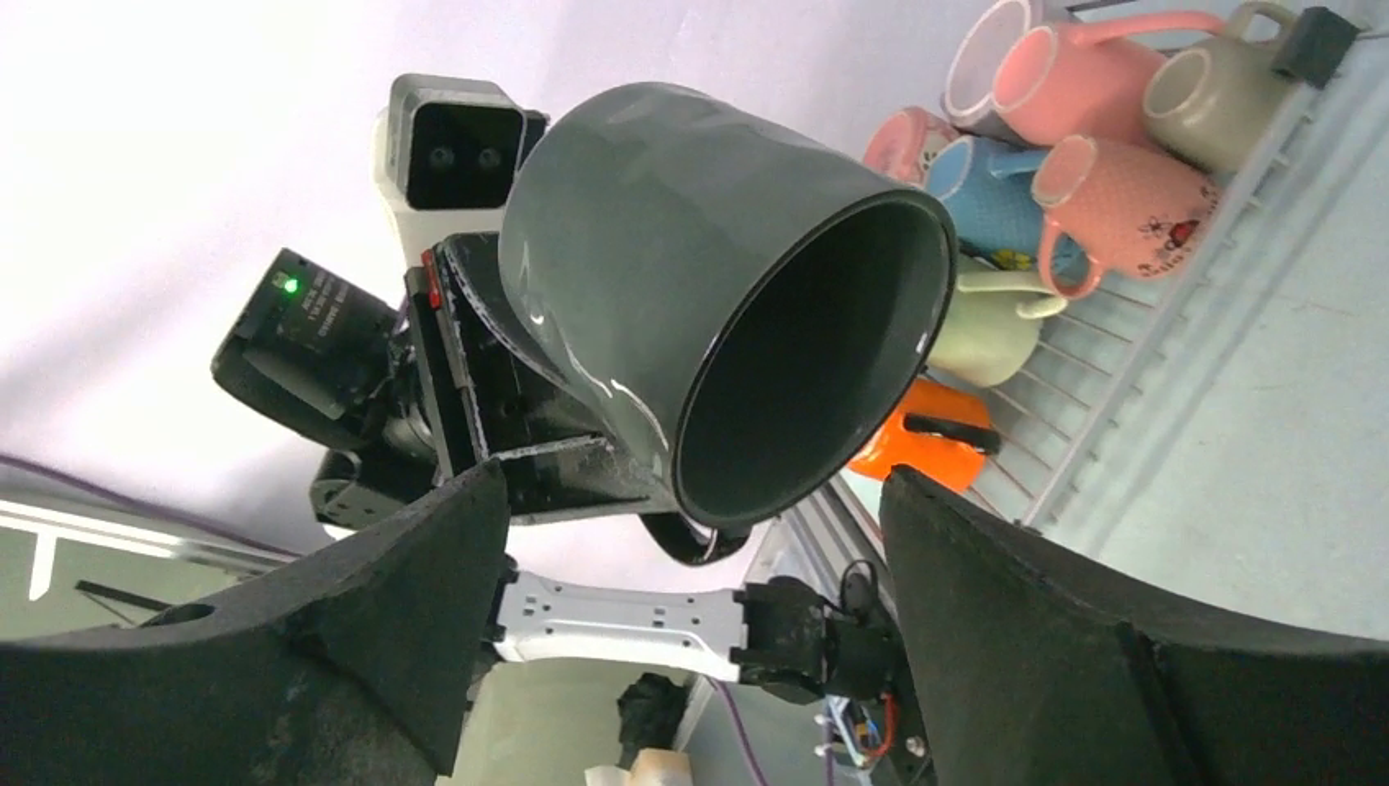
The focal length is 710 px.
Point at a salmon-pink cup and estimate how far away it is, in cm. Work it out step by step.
Location: (1121, 197)
Edge pixels: (1038, 204), (1196, 247)
Size in the image = sqrt((1196 - 1038)^2 + (247 - 204)^2) = 164 px
True size: about 9.2 cm
Depth = focal length * true size / size in the image = 710 * 9.2 / 164 = 39.8 cm
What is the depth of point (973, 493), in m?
0.569
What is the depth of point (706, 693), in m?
0.946
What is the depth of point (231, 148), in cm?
65.8
